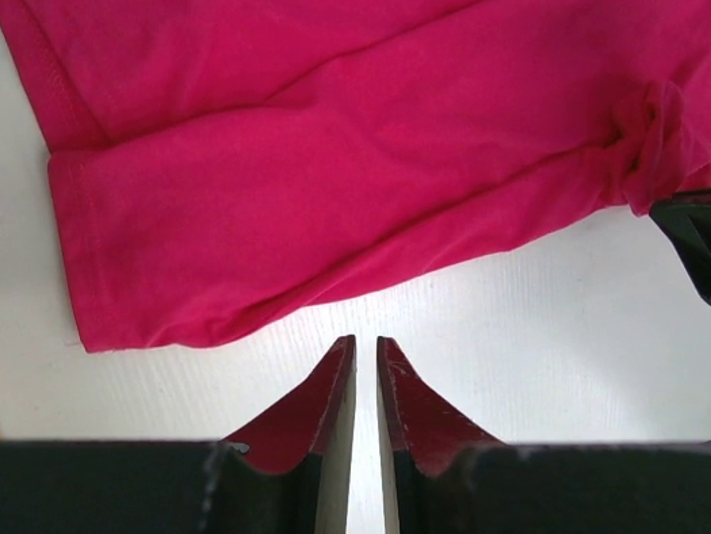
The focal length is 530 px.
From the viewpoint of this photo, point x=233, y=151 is 29.5 centimetres away.
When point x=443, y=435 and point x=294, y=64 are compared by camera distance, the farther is point x=294, y=64.
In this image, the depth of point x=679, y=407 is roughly 49.7 centimetres.
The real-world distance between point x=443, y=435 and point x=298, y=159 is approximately 25.1 centimetres.
